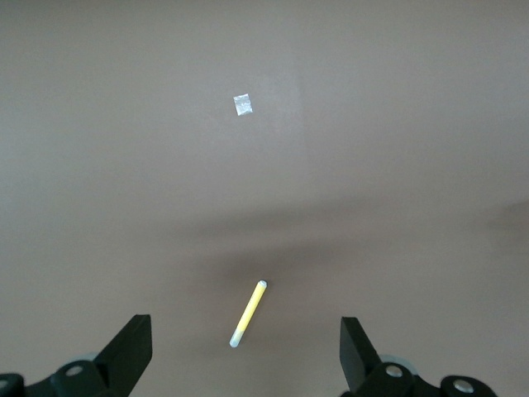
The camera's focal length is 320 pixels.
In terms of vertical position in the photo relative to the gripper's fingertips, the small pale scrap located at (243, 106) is further up.
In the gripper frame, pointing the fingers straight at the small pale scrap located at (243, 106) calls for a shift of 28 millimeters left and 183 millimeters up.
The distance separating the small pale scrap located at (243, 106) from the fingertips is 405 millimeters.
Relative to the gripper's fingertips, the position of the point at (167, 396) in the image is lower.
